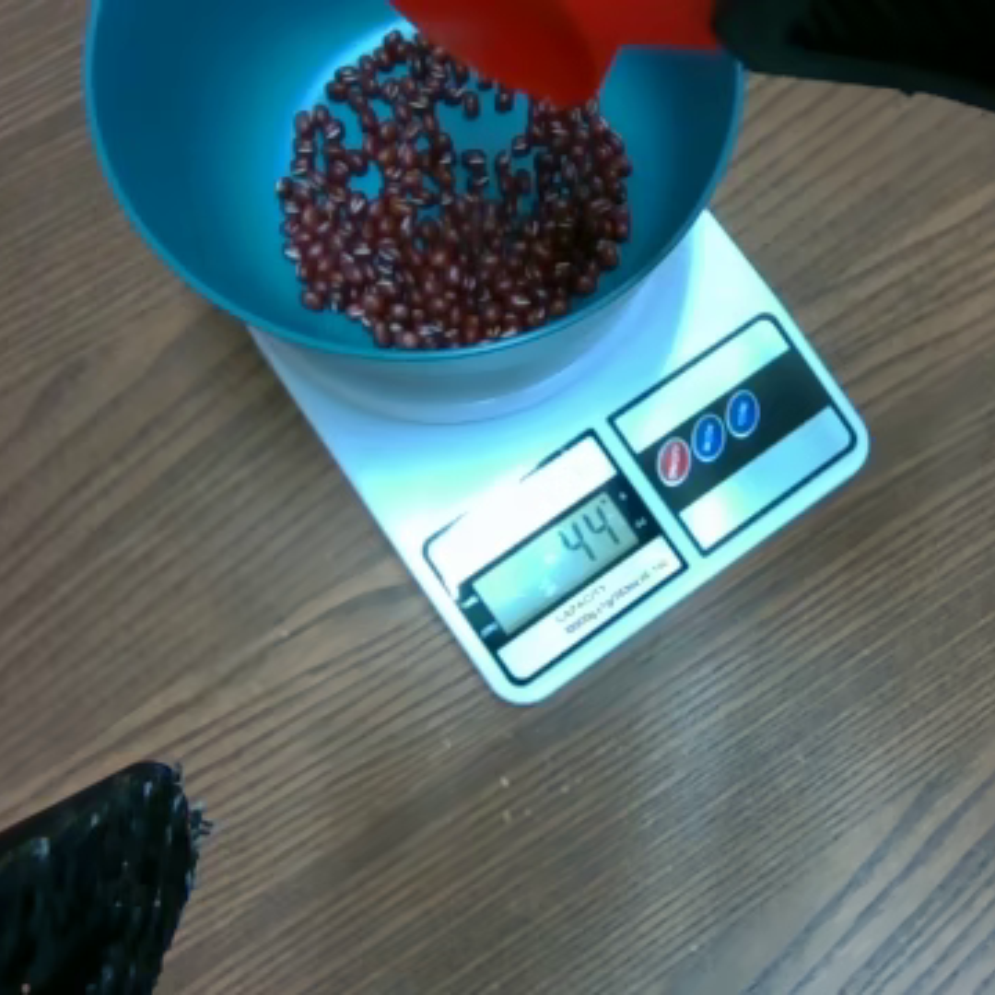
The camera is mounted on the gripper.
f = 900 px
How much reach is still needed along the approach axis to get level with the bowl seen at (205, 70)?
Approximately 21.9 cm.

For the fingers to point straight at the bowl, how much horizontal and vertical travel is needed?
12.5 cm to the left / 7.0 cm up.

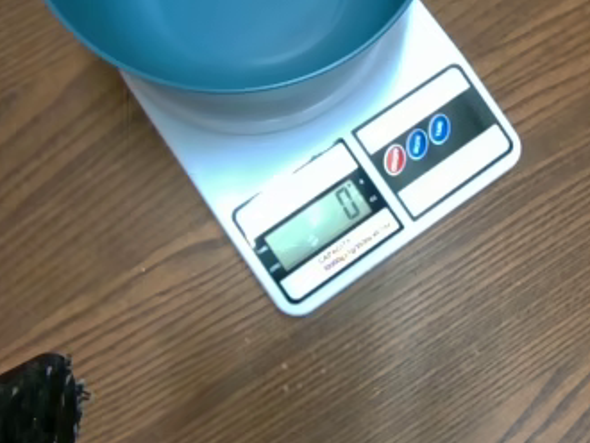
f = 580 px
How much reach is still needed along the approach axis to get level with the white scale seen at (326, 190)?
Approximately 19.1 cm.

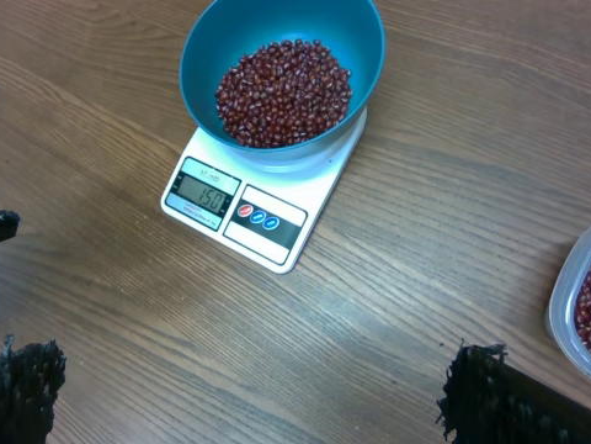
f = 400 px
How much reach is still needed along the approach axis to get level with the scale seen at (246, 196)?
Approximately 29.0 cm.

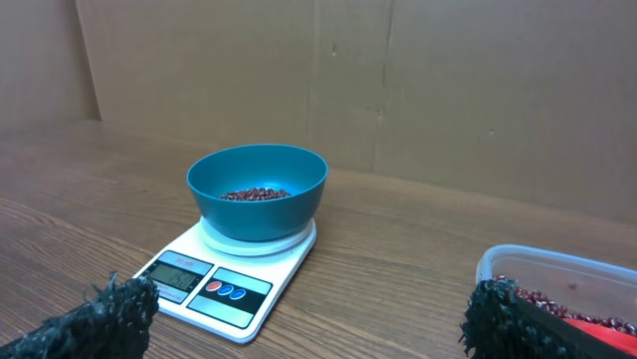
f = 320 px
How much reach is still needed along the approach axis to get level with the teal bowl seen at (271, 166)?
Approximately 36.5 cm.

